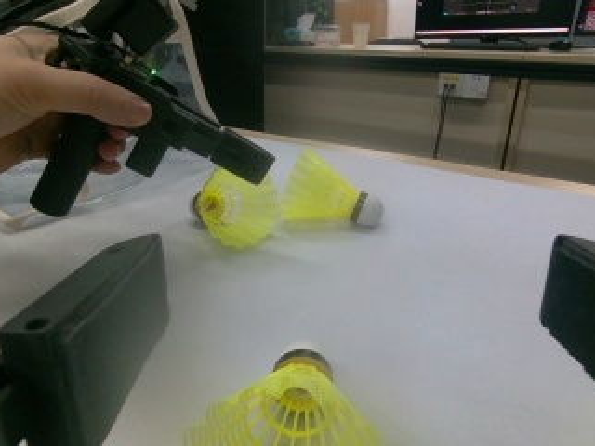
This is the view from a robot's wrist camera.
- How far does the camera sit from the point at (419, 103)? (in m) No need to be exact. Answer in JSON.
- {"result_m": 1.46}
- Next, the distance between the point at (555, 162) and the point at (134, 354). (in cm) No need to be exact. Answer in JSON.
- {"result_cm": 153}
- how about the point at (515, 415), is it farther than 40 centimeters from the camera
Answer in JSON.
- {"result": false}
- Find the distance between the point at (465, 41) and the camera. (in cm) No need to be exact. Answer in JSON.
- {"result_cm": 155}
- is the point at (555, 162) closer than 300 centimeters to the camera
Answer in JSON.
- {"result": true}
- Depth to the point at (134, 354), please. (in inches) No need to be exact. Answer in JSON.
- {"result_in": 3}
